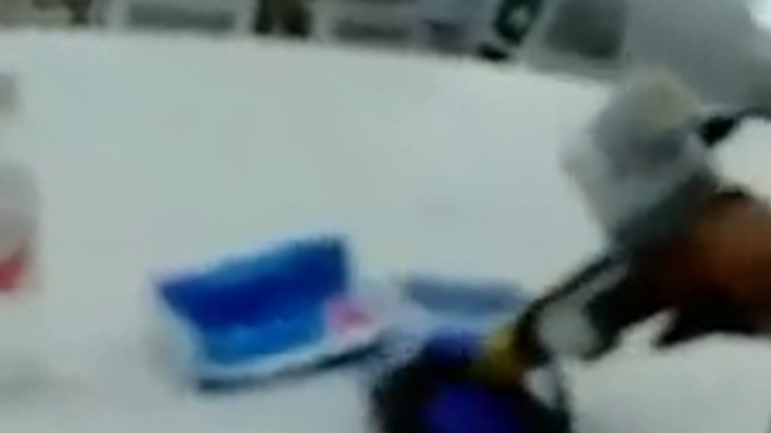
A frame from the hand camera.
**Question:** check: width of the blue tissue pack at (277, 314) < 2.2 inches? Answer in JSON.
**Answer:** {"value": false}

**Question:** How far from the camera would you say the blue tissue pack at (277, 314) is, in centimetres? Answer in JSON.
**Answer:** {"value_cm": 45.8}

